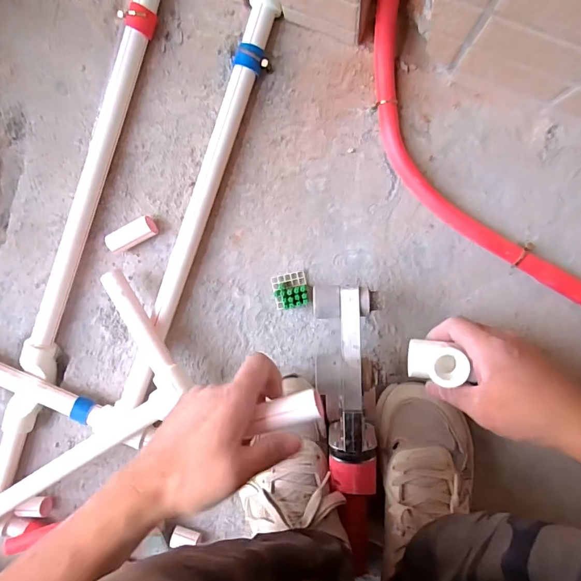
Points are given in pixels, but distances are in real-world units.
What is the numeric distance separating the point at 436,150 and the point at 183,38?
0.32 m

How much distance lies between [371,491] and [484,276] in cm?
26.8

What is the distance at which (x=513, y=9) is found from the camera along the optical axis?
0.29 meters

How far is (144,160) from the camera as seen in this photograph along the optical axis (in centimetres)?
48.8

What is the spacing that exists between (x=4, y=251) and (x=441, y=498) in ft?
1.95

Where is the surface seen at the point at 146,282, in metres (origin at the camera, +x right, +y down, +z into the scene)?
(-0.181, -0.009, 0.509)

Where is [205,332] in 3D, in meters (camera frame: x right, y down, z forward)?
(-0.107, 0.053, 0.510)

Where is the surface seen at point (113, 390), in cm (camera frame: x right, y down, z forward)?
(-23.4, 13.2, 53.4)

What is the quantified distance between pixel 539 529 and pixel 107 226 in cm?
50.8

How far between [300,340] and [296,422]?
0.571 feet

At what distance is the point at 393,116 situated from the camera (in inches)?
17.26

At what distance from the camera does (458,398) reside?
0.37 meters

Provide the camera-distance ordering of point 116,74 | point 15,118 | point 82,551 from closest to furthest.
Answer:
point 82,551, point 116,74, point 15,118

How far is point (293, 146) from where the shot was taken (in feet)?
1.54

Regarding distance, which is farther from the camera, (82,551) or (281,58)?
(281,58)

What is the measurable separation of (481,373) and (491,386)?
0.043ft

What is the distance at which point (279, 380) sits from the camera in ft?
1.19

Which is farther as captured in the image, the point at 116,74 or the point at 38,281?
the point at 38,281

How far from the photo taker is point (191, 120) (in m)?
0.48

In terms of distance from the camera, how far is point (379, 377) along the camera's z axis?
0.41 m

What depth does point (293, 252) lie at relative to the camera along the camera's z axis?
0.48 metres

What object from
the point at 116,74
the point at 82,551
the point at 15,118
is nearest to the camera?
the point at 82,551

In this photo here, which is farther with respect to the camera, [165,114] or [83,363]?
[83,363]
